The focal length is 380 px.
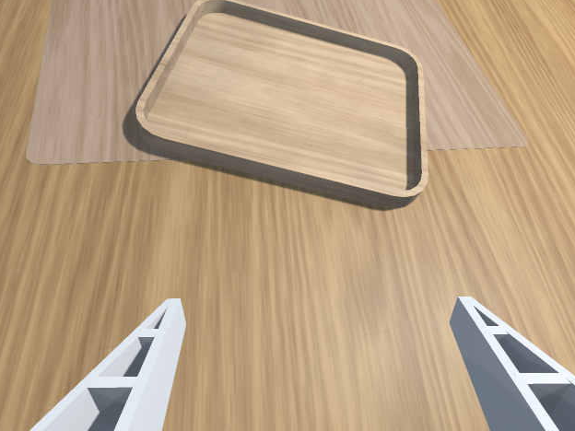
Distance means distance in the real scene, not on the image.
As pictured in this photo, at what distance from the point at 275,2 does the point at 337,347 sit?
1.204 ft

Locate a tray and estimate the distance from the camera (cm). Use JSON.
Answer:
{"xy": [290, 103], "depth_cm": 33.1}

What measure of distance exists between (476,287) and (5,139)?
349mm

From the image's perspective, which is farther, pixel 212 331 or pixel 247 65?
pixel 247 65

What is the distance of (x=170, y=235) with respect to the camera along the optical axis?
9.81 inches

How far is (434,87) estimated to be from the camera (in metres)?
0.386

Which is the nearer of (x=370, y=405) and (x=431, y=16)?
(x=370, y=405)

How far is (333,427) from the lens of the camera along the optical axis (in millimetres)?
207

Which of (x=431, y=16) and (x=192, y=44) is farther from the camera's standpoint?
(x=431, y=16)

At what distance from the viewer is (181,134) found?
290 millimetres

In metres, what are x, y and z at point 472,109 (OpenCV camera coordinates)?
(0.186, -0.107, 0.379)

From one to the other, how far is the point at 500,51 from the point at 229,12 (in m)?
0.320

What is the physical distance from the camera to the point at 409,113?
0.353m

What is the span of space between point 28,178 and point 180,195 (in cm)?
9.8

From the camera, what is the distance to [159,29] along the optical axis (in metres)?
0.354

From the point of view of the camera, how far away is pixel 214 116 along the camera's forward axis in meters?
0.306

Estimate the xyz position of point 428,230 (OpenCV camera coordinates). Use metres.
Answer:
(0.108, 0.012, 0.290)

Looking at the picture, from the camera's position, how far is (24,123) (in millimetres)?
274
